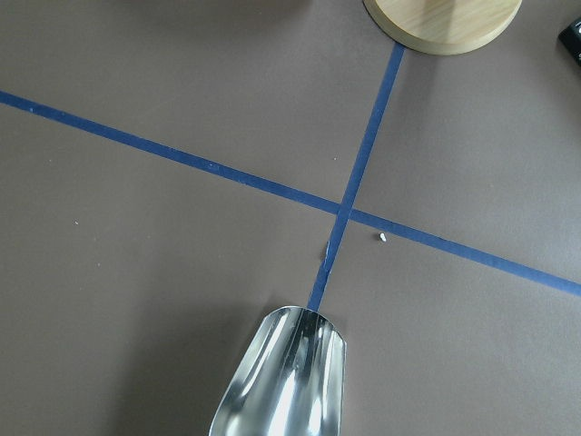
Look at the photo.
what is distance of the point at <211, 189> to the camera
Approx. 14.3 in.
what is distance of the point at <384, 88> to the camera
Approx. 14.7 in.
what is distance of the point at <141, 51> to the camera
Approx. 14.6 in.
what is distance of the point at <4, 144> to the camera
Approx. 14.3 in.
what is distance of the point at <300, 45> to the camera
Approx. 14.7 in.
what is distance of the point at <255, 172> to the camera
Approx. 14.4 in.
